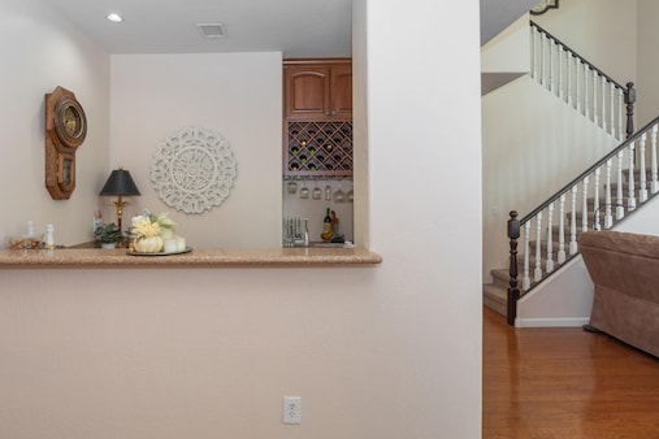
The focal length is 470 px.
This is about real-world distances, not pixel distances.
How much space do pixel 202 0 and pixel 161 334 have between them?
204cm

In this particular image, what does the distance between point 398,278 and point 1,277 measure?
5.87 feet

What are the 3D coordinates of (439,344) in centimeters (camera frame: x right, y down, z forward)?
(51, 58, 216)

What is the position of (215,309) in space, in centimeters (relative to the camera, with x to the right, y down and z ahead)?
(-52, 41, 210)

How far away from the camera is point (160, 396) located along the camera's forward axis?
2.10m

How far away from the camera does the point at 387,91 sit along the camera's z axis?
214 cm

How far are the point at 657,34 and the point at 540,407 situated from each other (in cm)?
594

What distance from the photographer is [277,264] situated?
2.06 metres

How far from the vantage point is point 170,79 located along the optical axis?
3.99 meters

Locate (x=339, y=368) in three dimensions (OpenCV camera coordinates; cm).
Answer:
(5, 68, 214)

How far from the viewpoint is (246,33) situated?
11.4ft

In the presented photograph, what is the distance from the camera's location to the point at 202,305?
2102mm

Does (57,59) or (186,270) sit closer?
(186,270)

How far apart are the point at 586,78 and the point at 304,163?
4.42 meters

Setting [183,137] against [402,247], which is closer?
[402,247]

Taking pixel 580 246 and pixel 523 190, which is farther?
pixel 523 190

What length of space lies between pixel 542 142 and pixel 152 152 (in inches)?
200

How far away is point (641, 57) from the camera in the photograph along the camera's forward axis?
6.70m

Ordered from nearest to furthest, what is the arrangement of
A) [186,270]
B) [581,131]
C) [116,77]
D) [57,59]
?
[186,270]
[57,59]
[116,77]
[581,131]

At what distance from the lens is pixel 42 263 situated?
1.95m

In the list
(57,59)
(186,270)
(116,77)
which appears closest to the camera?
(186,270)

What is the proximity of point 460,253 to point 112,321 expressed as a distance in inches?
63.7

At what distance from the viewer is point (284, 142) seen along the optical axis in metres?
4.12
